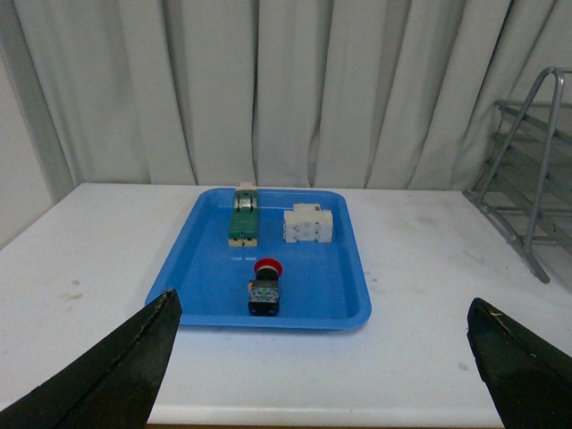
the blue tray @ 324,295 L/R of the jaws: Right.
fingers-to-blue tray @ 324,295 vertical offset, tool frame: 25 cm down.
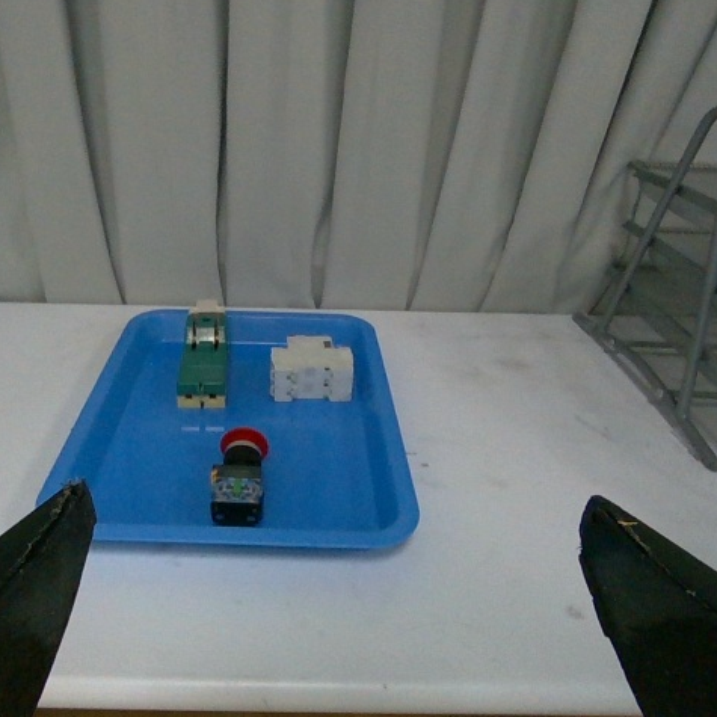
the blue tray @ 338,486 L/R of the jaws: Right.
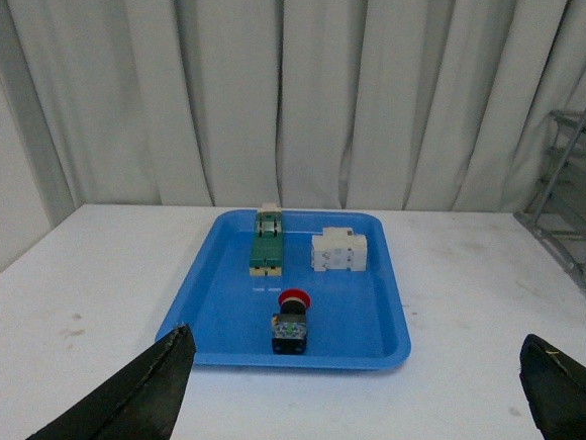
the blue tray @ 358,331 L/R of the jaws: Right.
